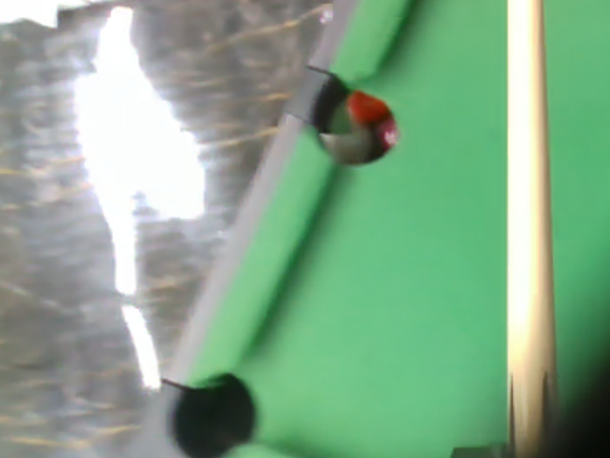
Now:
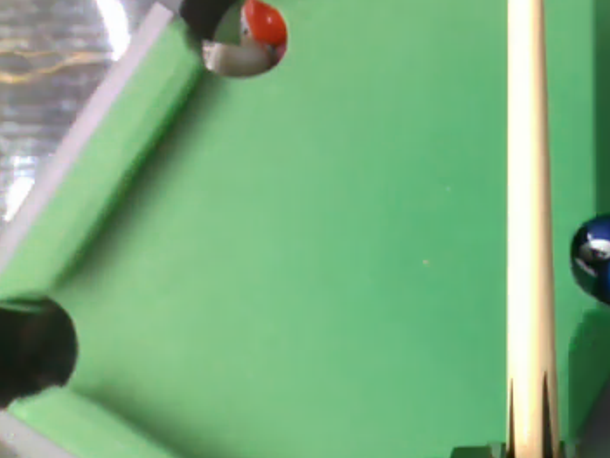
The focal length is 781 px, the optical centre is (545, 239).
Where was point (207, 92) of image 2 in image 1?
[340, 184]
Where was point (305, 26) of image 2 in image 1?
[412, 113]
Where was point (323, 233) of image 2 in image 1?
[453, 289]
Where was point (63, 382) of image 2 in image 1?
[246, 439]
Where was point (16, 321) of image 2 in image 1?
[207, 396]
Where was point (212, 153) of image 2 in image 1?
[348, 233]
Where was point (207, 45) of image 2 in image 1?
[326, 140]
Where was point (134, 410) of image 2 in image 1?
[320, 456]
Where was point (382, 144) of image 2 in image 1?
[491, 207]
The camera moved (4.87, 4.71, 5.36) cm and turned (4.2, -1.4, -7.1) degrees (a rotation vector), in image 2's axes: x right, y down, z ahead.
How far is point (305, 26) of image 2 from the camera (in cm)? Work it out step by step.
Same point in image 1: (412, 113)
Lens distortion: small
Corrected for the turn = (412, 113) rotated by (-4.2, 1.4, 7.1) degrees = (446, 157)
Disparity in x = 446 - 305 = 141 px
Pixels from centre = 446 - 545 = -99 px
Depth = (focal length * move right - pixels from centre * move ahead) / disparity = (781 * 4.87 - (-99) * 5.36) / 141 = (3803.47 - (-530.64)) / 141 = 4334.11 / 141 = 30.7 cm
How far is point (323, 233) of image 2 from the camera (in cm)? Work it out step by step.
Same point in image 1: (453, 289)
Lens distortion: small
Corrected for the turn = (453, 289) rotated by (-4.2, 1.4, 7.1) degrees = (463, 336)
Disparity in x = 463 - 323 = 140 px
Pixels from centre = 463 - 545 = -82 px
Depth = (focal length * move right - pixels from centre * move ahead) / disparity = (781 * 4.87 - (-82) * 5.36) / 140 = (3803.47 - (-439.52)) / 140 = 4242.99 / 140 = 30.3 cm
